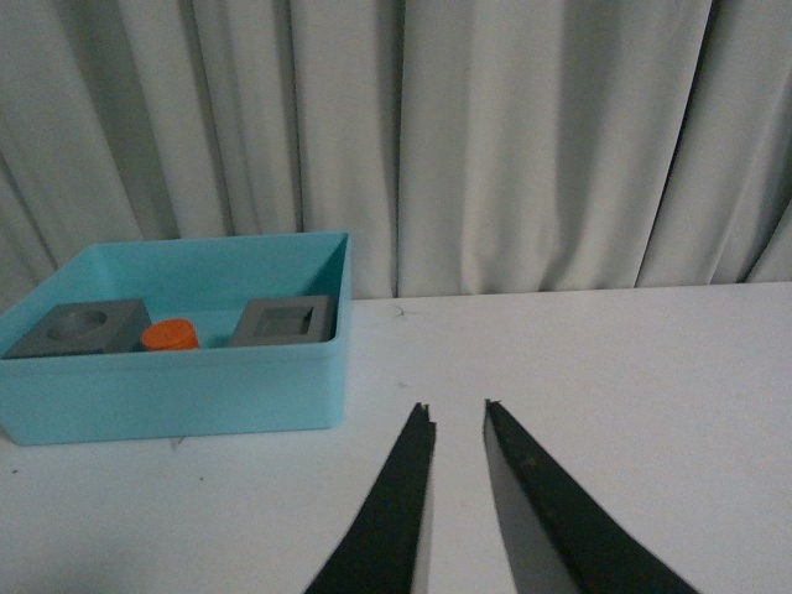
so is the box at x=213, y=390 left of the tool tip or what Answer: Yes.
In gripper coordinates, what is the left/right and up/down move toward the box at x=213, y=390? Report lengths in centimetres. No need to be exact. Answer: Left by 16 cm / down by 20 cm.
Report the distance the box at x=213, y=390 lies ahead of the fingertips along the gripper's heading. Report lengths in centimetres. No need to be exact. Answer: ~25 cm.
